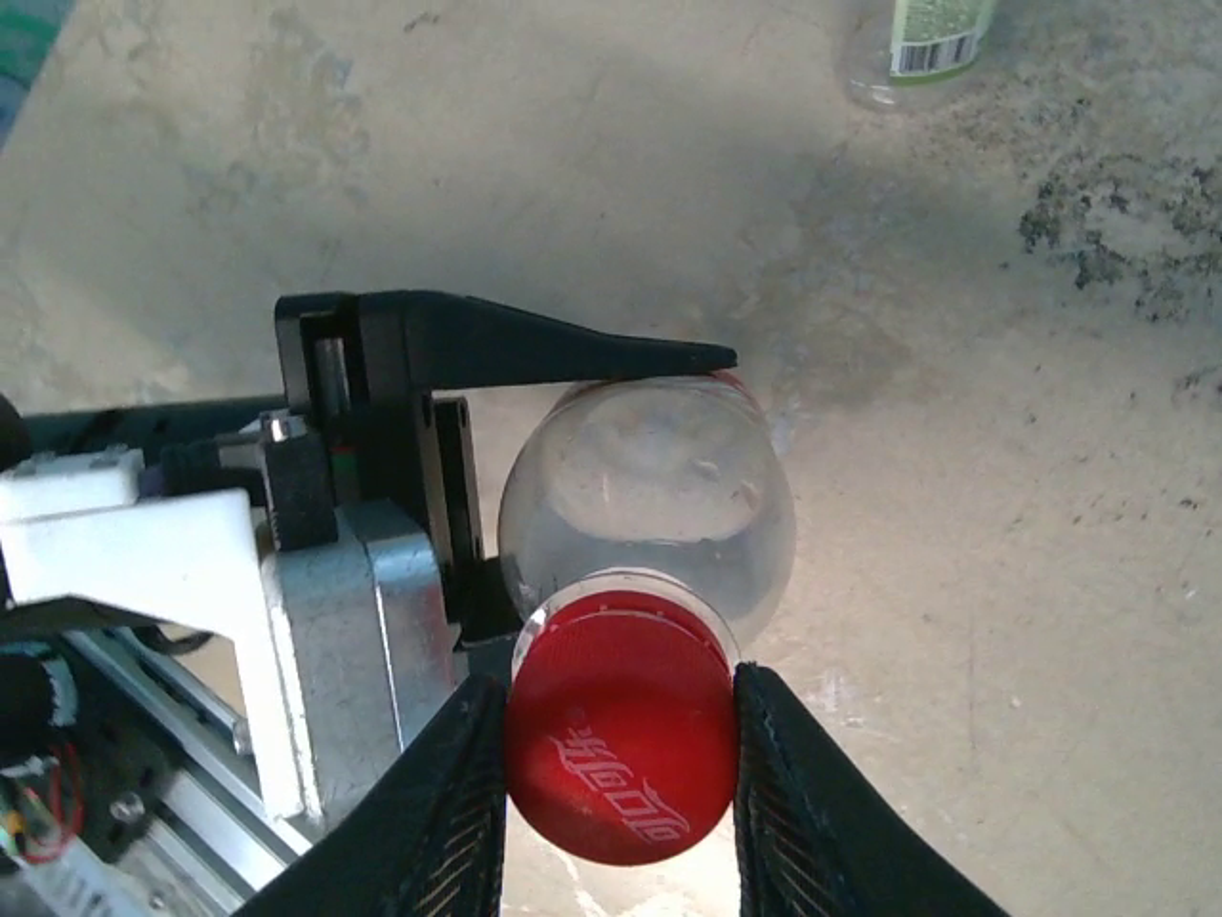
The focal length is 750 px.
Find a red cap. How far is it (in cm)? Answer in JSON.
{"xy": [621, 725], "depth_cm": 8.5}
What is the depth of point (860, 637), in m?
0.308
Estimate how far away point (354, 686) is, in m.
0.104
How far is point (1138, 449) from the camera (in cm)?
28.7
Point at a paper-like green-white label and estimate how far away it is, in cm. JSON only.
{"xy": [940, 33], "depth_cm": 26.8}
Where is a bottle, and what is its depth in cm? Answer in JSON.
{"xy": [646, 533], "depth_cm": 15.8}
